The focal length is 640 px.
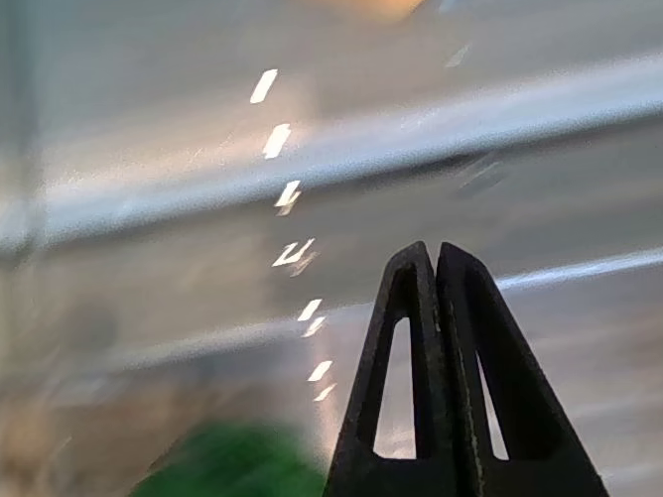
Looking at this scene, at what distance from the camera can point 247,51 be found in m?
0.274

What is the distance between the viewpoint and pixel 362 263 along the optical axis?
0.299 m

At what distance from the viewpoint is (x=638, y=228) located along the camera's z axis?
11.19 inches

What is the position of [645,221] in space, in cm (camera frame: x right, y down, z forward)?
(14.4, -1.2, 28.4)

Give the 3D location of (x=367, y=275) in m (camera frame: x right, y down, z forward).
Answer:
(0.017, 0.013, 0.299)

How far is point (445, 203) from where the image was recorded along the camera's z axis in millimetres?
297

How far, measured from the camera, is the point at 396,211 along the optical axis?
299mm

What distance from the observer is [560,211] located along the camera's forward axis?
290mm

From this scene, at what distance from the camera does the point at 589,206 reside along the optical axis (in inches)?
11.34

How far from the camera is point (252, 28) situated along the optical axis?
27.5cm

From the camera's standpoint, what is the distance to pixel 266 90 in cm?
27.2
